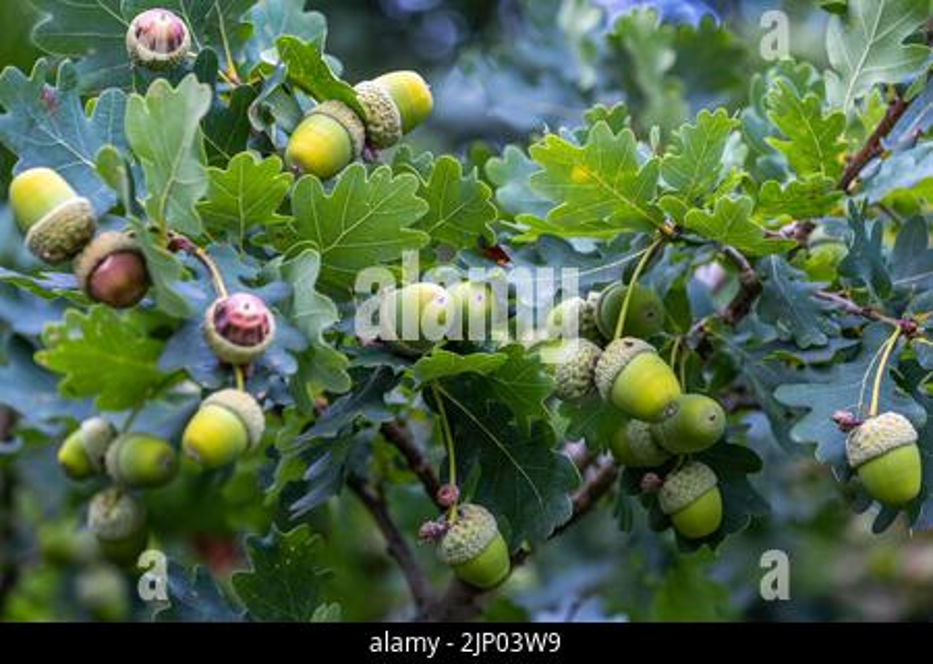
Prompt: What's the actual width across the green acorn at 886,459? (Unit: cm) Format: JSON
Response: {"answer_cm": 2}

Prompt: How distant is the acorn cap at 878,438 from the acorn at 50,214? (Unit: cm) Format: JSON
Response: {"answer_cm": 22}

Prompt: Measure how far the twig at 394,544 and the cluster of acorns at 643,401 are from each other. (Unit: cm) Format: JSON
Response: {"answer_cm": 19}

Prompt: Between the acorn cap at 878,438 and the cluster of acorns at 643,401, who has larger size in reality? Format: JSON
Response: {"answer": "cluster of acorns"}

Prompt: Report the depth value at the green leaf at 171,150. (Unit: cm) Format: JSON
Response: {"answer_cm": 50}

Prompt: What's the distance from my viewpoint to the acorn cap at 878,438? (Unit: cm) Format: JSON
Response: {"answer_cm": 54}

Prompt: Which of the twig at 394,544 and the green acorn at 886,459 is at the front, depth-wise? Format: JSON
Response: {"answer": "green acorn"}

